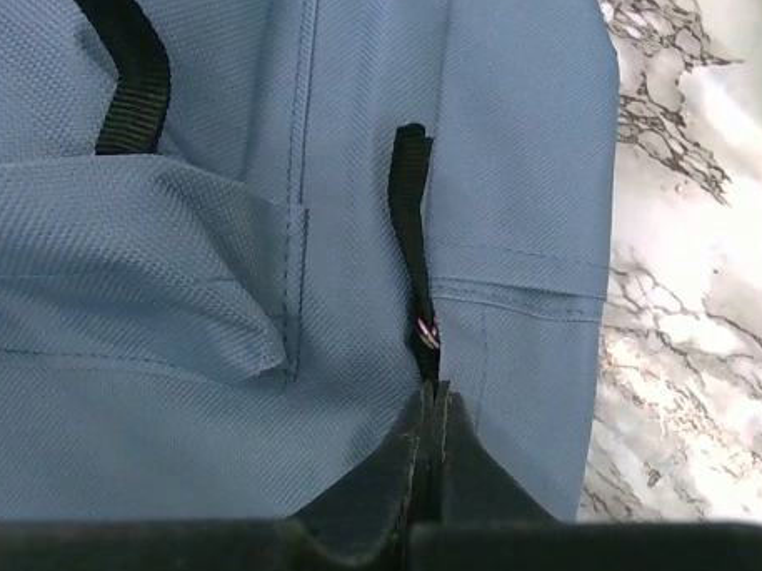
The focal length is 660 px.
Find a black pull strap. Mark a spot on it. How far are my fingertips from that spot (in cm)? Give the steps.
Where the fingertips would meet: pixel (437, 405), depth ≈ 14.9 cm
Black pull strap: pixel (411, 166), depth ≈ 15.1 cm
Ahead = object depth − fingertip depth = 15.1 − 14.9 = 0.2 cm
Right of the fingertips ≈ -0.6 cm
Down from the fingertips ≈ -5.5 cm
Straight-line distance = √(ahead² + right² + down²) = √(0.2² + (-0.6)² + (-5.5)²) = 5.5 cm
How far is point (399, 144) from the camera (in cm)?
15.1
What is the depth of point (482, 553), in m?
0.033
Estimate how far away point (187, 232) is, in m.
0.119
